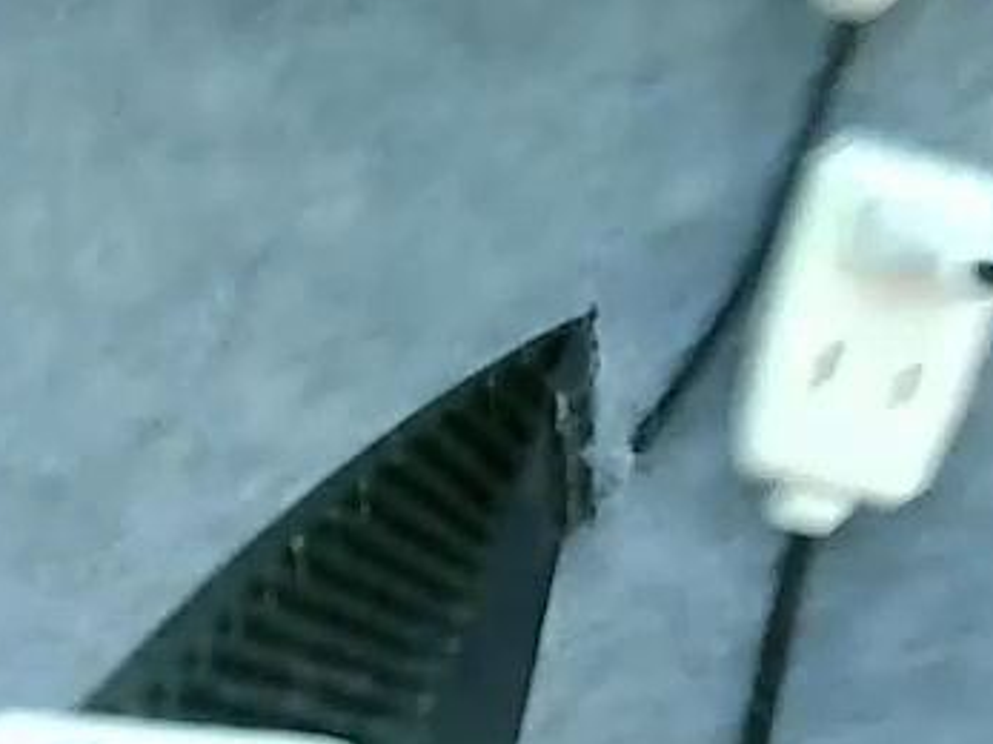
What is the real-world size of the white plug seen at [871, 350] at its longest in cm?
6.6 centimetres.
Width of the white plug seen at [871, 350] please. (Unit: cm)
3.4 centimetres.
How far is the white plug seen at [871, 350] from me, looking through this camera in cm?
19.8 centimetres.
